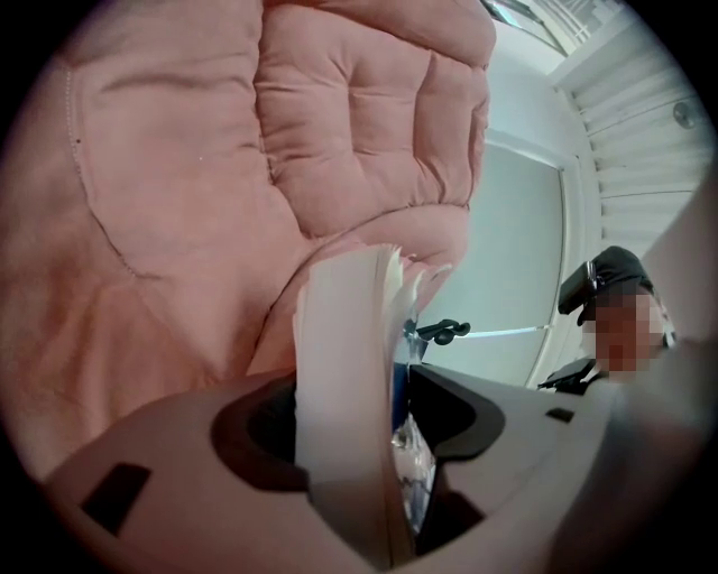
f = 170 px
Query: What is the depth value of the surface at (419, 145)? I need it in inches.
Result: 10.1
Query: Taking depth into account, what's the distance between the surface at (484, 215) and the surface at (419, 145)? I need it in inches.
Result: 48.1
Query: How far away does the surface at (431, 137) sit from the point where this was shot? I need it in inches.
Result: 9.6
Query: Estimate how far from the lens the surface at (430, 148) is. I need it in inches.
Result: 10.2
